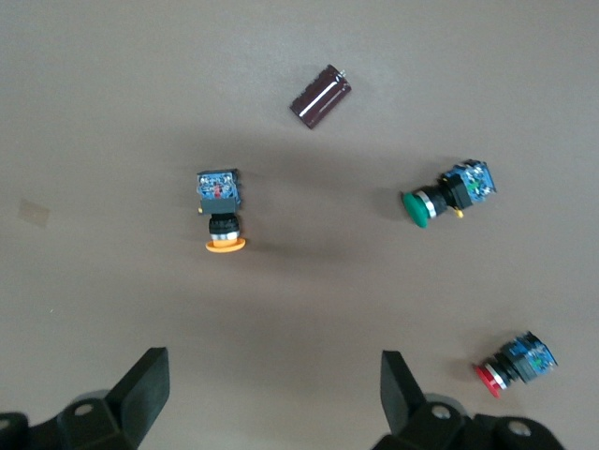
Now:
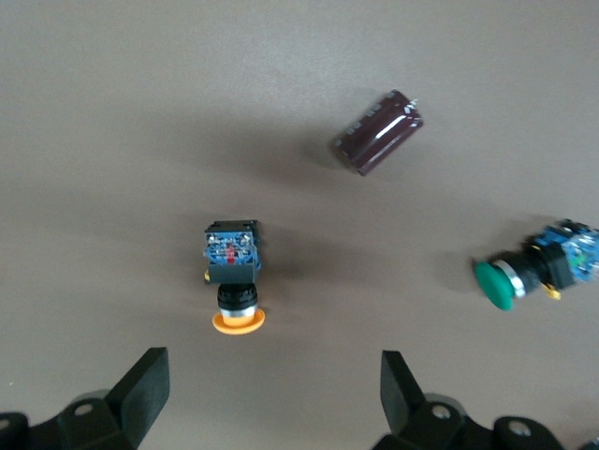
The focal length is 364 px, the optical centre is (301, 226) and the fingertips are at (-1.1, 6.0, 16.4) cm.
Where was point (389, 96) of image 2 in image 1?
[325, 68]
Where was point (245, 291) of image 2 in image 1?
[229, 219]
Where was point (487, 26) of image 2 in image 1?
[395, 16]
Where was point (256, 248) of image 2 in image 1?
[236, 187]
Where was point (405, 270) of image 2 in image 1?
[351, 203]
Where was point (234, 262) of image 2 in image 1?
[219, 196]
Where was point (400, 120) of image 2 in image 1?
[332, 86]
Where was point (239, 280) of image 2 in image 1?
[224, 211]
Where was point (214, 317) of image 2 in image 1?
[207, 243]
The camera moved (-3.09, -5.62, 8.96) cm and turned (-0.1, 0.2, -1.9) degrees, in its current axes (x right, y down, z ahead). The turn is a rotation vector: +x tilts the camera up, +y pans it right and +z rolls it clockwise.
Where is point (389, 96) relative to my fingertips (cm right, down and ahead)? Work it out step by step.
Match in image 1: (325, 68)
Lens distortion: small
Without the rotation = (325, 68) rotated by (0.1, -0.2, 1.9) degrees = (329, 68)
Shift in x = 329 - 389 = -60 px
Pixels from centre = 329 - 301 = 28 px
Depth = (focal length × move right - pixels from centre × move ahead) / shift = (364 × (-3.09) - 28 × 8.96) / (-60) = (-1124.76 - 250.88) / (-60) = -1375.64 / (-60) = 22.9 cm
Right of the camera = (x - centre x) × depth / focal length = (389 - 301) × 22.9 / 364 = 5.5 cm
Down from the camera = (y - centre y) × depth / focal length = (96 - 226) × 22.9 / 364 = -8.2 cm
From the fingertips = (right, down, depth) - fingertips = (5.5, -8.2, 22.9) - (-1.1, 6.0, 16.4) = (6.6, -14.2, 6.5) cm
Between the fingers? no
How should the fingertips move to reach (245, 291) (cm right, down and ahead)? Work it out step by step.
Match in image 1: (229, 219)
Lens distortion: small
Without the rotation = (229, 219) rotated by (0.1, -0.2, 1.9) degrees = (228, 216)
Shift in y = 216 - 291 = -75 px
Pixels from centre = 216 - 226 = -10 px
Depth = (focal length × move down - pixels from centre × move ahead) / shift = (364 × (-5.62) - (-10) × 8.96) / (-75) = (-2045.68 - (-89.6)) / (-75) = -1956.08 / (-75) = 26.1 cm
Right of the camera = (x - centre x) × depth / focal length = (245 - 301) × 26.1 / 364 = -4.0 cm
Down from the camera = (y - centre y) × depth / focal length = (291 - 226) × 26.1 / 364 = 4.7 cm
From the fingertips = (right, down, depth) - fingertips = (-4.0, 4.7, 26.1) - (-1.1, 6.0, 16.4) = (-2.9, -1.3, 9.7) cm
Between the fingers? no
